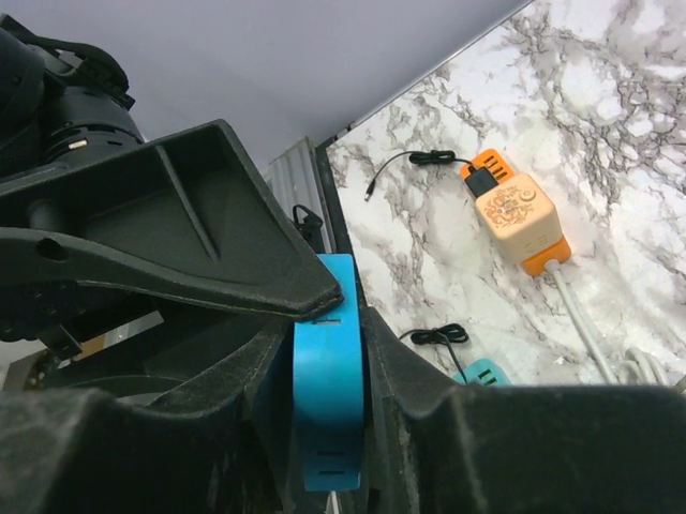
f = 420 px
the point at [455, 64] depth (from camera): 0.645 m
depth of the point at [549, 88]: 0.525 m
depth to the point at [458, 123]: 0.588 m
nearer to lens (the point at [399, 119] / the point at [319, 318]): the point at [319, 318]
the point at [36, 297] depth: 0.146 m
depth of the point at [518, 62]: 0.573 m
